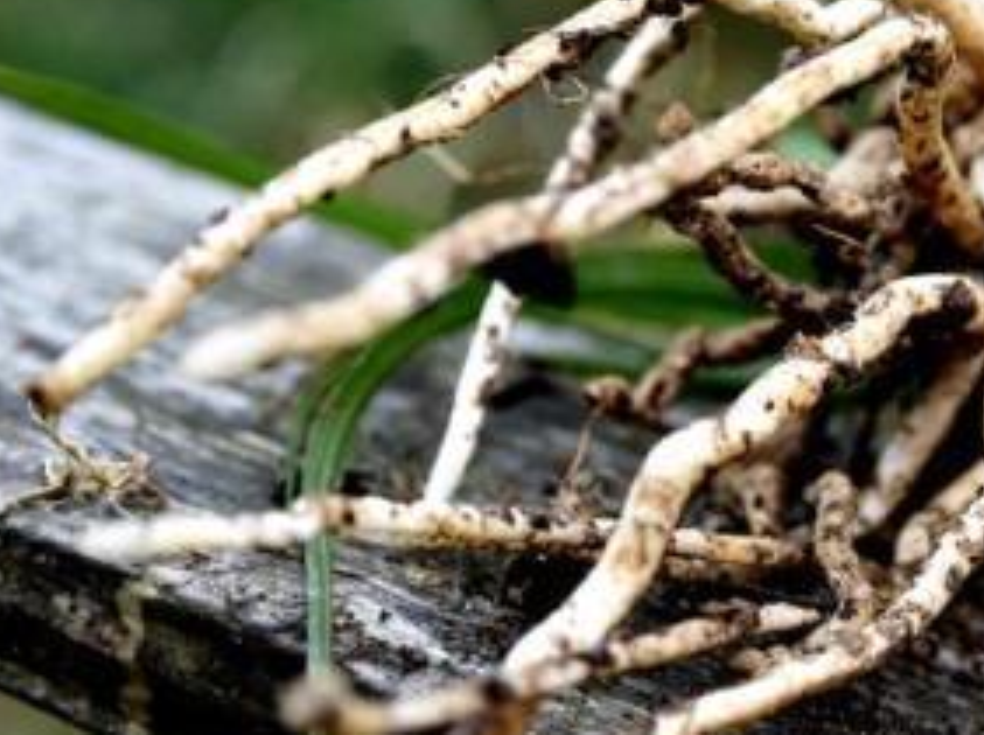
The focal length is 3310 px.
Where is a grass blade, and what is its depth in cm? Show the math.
Pixel: (341, 432)
Opposite edges: (306, 663), (456, 292)
Size in the image = sqrt((456 - 306)^2 + (663 - 292)^2) = 400 px
Physical size ≈ 4.5 cm
Depth = focal length * physical size / size in the image = 3310 * 4.5 / 400 = 37.2 cm
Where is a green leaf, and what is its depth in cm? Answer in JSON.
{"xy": [173, 141], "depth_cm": 43.2}
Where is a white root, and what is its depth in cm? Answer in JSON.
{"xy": [506, 85], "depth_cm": 31.1}
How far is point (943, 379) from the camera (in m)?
0.365
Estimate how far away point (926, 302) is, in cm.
33.7
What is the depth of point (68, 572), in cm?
33.3
